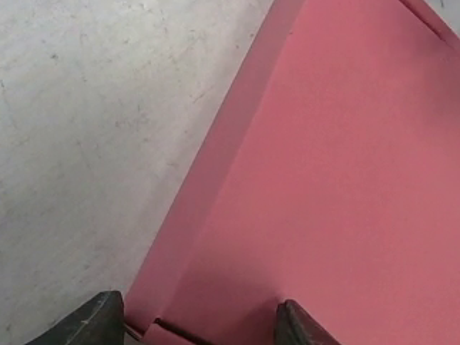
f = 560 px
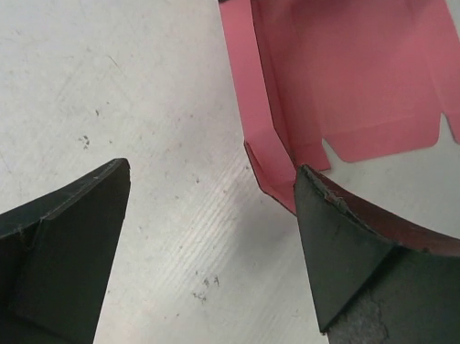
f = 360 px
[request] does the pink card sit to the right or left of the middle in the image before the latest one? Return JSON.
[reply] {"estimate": "right"}
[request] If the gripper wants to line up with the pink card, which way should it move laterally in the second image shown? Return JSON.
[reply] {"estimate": "right"}
